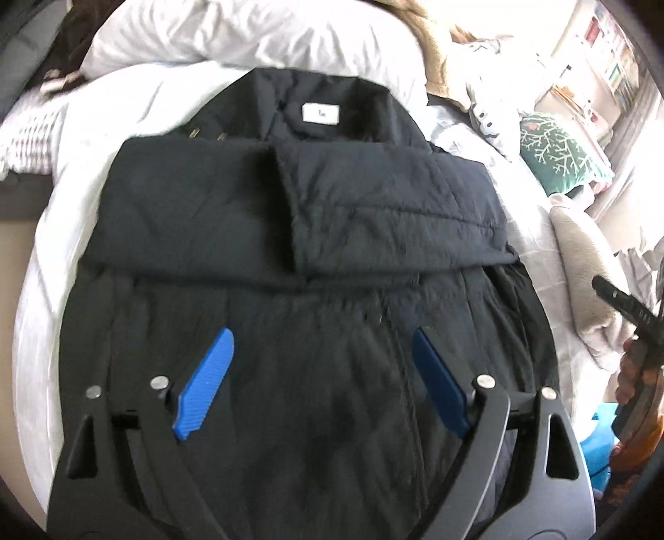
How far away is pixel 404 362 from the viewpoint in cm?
21.3

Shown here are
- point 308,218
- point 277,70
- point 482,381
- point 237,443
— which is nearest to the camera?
point 482,381

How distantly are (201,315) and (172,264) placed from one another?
51 millimetres

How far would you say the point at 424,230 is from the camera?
0.901 ft

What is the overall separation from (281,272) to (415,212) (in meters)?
0.172

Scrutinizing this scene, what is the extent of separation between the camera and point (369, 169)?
28.7 cm

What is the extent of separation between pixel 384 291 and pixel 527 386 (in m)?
0.242

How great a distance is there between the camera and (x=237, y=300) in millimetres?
202

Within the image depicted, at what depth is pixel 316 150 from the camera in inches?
10.96

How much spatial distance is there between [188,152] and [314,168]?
150 millimetres

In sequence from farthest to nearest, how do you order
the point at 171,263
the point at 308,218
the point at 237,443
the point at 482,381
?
the point at 308,218 → the point at 171,263 → the point at 237,443 → the point at 482,381

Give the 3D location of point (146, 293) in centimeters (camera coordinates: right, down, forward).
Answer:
(-15.2, 2.4, 18.1)

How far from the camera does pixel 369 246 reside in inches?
9.68

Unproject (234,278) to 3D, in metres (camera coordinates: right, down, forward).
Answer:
(-0.074, 0.010, 0.204)

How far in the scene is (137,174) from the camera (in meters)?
0.213

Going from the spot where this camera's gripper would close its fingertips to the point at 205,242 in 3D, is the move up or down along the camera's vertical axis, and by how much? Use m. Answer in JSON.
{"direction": "up", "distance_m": 0.056}

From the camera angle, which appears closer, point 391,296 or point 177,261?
point 177,261

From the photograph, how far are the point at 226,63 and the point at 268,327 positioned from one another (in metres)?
0.507

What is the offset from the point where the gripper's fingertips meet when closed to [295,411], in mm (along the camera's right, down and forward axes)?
(-21, 75, 40)

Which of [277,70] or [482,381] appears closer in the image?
[482,381]

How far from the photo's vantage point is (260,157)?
0.265m

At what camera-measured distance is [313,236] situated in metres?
0.235

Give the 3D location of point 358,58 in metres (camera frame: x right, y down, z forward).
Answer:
(0.067, -0.397, 0.368)

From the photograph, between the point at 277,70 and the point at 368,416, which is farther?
the point at 277,70

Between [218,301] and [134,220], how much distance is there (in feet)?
0.388

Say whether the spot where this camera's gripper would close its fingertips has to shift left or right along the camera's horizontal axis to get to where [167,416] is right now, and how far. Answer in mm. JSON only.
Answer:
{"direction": "left", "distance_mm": 46}

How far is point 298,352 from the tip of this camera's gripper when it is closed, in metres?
0.076
